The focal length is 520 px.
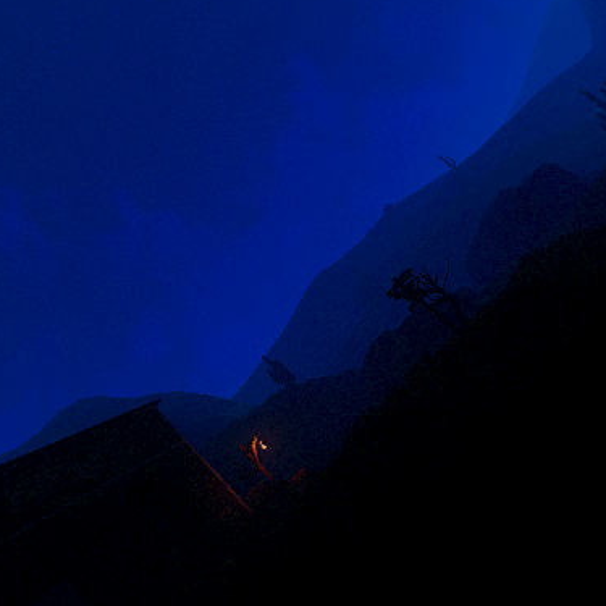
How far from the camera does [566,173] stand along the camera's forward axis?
43.7 metres

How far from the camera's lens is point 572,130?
226 ft

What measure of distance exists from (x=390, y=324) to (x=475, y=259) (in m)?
23.5

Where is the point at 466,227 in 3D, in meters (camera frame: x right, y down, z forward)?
(20.26, -9.29, 66.77)

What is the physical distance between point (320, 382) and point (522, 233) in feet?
68.5

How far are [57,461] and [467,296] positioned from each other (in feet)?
92.7

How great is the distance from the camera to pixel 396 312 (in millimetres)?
70713

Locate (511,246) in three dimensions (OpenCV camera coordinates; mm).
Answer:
(17734, -4680, 45799)

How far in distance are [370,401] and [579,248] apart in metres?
21.5

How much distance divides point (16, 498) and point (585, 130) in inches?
2870

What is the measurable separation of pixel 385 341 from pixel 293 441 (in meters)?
9.69

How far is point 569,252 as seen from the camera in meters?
17.7

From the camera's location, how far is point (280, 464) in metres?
35.4

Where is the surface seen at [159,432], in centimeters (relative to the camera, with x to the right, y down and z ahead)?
(-591, 532, 2052)

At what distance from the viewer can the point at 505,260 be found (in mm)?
46353

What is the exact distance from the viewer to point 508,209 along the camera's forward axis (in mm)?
46477

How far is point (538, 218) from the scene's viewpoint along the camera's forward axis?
39.0 meters

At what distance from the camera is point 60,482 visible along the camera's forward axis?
637 inches
